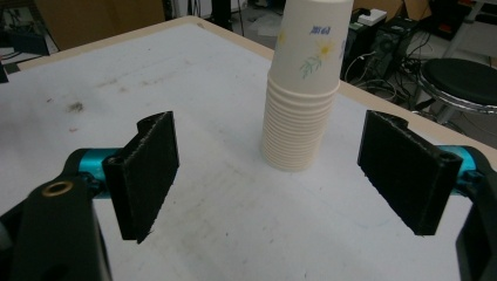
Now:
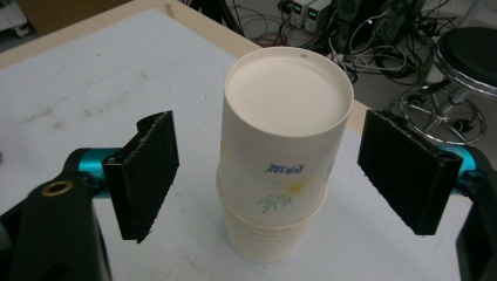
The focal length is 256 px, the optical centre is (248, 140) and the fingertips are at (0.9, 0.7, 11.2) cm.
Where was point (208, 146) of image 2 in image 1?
[241, 105]
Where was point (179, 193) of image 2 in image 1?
[222, 131]
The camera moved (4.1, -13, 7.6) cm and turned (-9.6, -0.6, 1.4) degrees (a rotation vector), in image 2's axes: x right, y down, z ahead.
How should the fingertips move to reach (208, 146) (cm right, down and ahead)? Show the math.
Match in image 1: (241, 105)
Lens distortion: small
Corrected for the turn = (241, 105) rotated by (9.6, 0.6, -1.4) degrees = (242, 60)
Disparity in y = 60 - 146 = -86 px
Pixels from centre = 60 - 140 = -80 px
Depth = (focal length × move down - pixels from centre × move ahead) / disparity = (256 × (-13) - (-80) × 7.6) / (-86) = (-3328 - (-608)) / (-86) = -2720 / (-86) = 31.6 cm
Right of the camera = (x - centre x) × depth / focal length = (208 - 248) × 31.6 / 256 = -4.9 cm
Down from the camera = (y - centre y) × depth / focal length = (146 - 140) × 31.6 / 256 = 0.7 cm
From the fingertips = (right, down, depth) - fingertips = (-4.9, 0.7, 31.6) - (0.9, 0.7, 11.2) = (-5.8, 0.0, 20.4) cm
Would the fingertips close on that exact spot? no
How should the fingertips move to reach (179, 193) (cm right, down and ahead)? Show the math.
Match in image 1: (222, 131)
Lens distortion: small
Corrected for the turn = (222, 131) rotated by (9.6, 0.6, -1.4) degrees = (223, 88)
Disparity in y = 88 - 193 = -105 px
Pixels from centre = 88 - 140 = -52 px
Depth = (focal length × move down - pixels from centre × move ahead) / disparity = (256 × (-13) - (-52) × 7.6) / (-105) = (-3328 - (-395.2)) / (-105) = -2932.8 / (-105) = 27.9 cm
Right of the camera = (x - centre x) × depth / focal length = (179 - 248) × 27.9 / 256 = -7.5 cm
Down from the camera = (y - centre y) × depth / focal length = (193 - 140) × 27.9 / 256 = 5.8 cm
From the fingertips = (right, down, depth) - fingertips = (-7.5, 5.8, 27.9) - (0.9, 0.7, 11.2) = (-8.4, 5.1, 16.7) cm
Would the fingertips close on that exact spot? no
